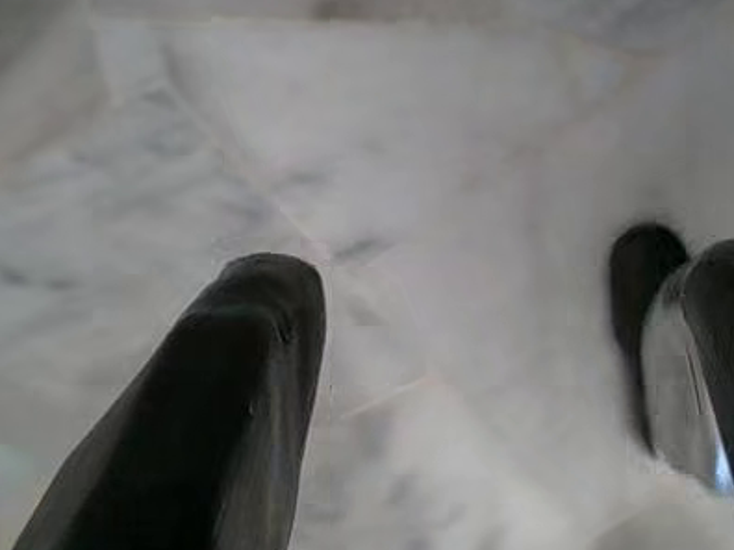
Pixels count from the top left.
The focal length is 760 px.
**How far does the camera sit from the surface at (668,15)? Roughly is fine.**
541 mm

**How distant is the surface at (45,362) from the surface at (102,195)? Roughly is fine.**
155 mm

**Depth to the surface at (45,362), please. Roughly is fine.**
676 mm

**Give me the range from the camera to the surface at (460,104). Roughly is fine.**
578 mm

**Taking depth into account, what's the distance between the surface at (668,15) and the surface at (460,104)? Roughly is fine.**
172 mm

